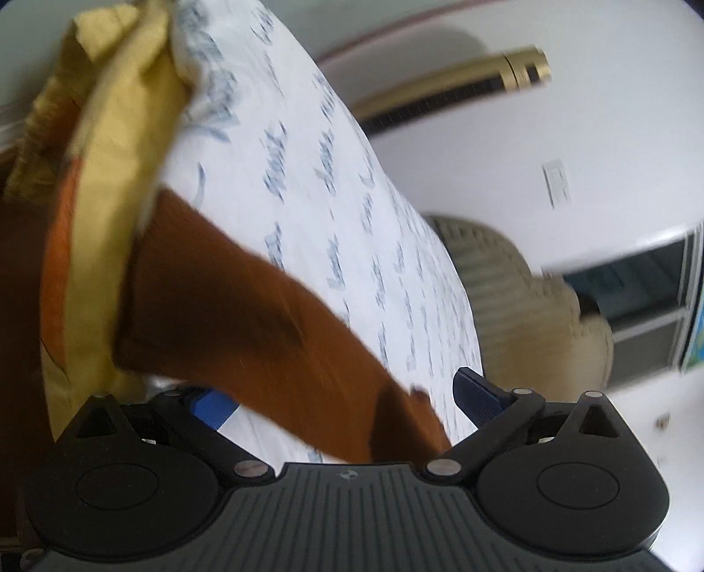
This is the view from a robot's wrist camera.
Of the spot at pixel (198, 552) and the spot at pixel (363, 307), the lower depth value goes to the spot at pixel (198, 552).
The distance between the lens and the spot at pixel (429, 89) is 779 mm.
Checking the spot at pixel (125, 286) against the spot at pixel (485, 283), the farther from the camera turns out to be the spot at pixel (485, 283).
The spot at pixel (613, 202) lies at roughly 1005 mm from the camera.
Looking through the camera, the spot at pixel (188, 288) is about 109 mm away.
